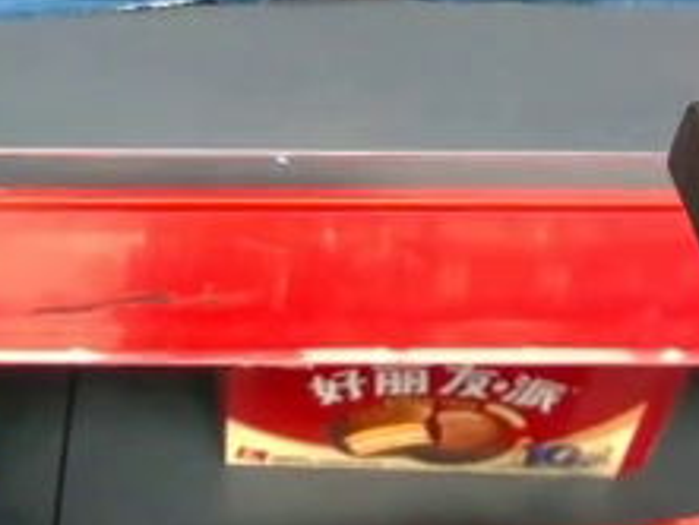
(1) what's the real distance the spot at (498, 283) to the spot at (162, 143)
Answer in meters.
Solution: 0.080 meters
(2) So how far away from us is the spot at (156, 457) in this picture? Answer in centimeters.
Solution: 61.7 centimeters
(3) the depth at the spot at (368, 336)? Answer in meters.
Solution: 0.236 meters
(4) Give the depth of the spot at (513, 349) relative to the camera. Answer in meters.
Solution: 0.241 meters
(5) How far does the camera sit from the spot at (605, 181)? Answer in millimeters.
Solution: 232 millimeters
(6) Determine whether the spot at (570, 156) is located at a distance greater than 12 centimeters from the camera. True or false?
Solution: true
